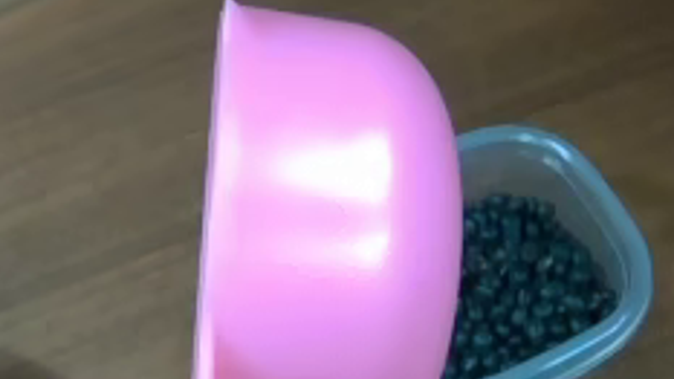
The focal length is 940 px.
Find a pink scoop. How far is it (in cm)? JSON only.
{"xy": [331, 253], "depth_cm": 10.8}
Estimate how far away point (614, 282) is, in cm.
39.2
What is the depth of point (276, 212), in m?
0.108
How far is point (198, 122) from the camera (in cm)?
55.7
